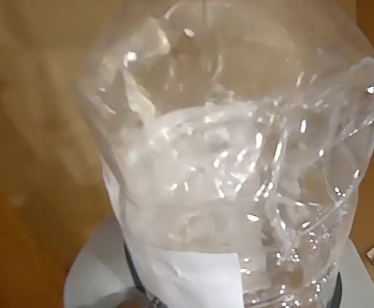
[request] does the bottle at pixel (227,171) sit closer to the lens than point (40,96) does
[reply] yes
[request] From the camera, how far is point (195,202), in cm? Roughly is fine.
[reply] Approximately 7 cm.
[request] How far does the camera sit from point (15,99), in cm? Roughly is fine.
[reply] Its depth is about 22 cm.
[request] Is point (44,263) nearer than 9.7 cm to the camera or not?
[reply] no
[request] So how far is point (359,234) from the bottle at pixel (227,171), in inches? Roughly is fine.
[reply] Straight line: 7 in.
